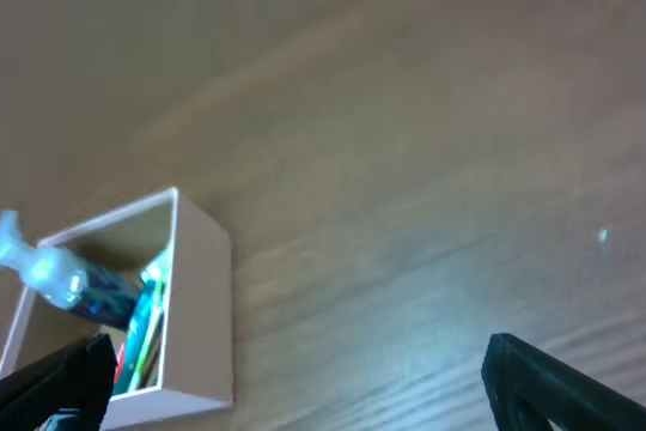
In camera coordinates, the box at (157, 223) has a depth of 42.0 centimeters.
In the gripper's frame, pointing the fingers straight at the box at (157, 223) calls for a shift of 14.9 centimeters to the left and 11.2 centimeters down.
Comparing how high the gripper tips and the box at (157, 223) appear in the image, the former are lower.
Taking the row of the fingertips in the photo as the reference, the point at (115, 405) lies below it.
